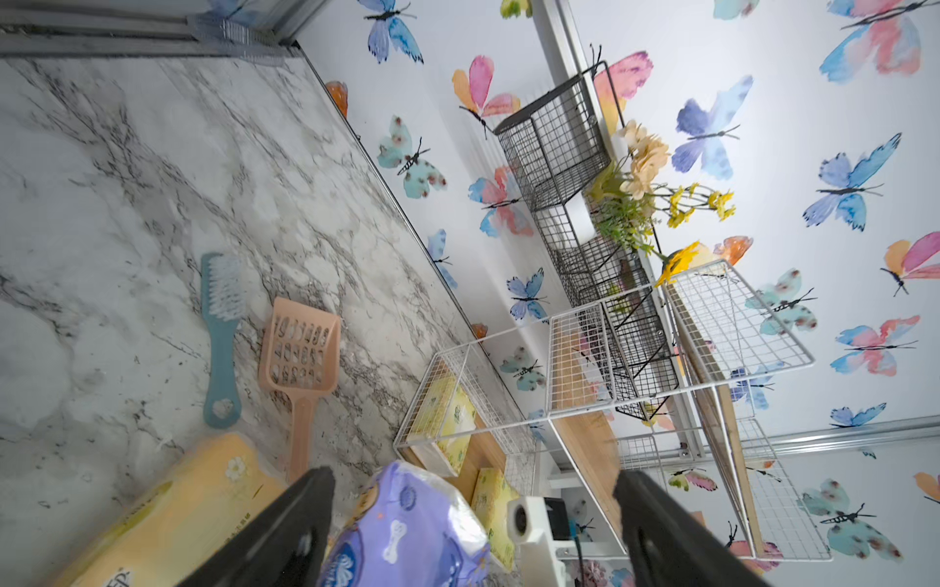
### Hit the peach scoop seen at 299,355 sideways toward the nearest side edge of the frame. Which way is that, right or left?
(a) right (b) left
(b)

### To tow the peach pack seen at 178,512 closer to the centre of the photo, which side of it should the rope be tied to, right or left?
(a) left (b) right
(b)

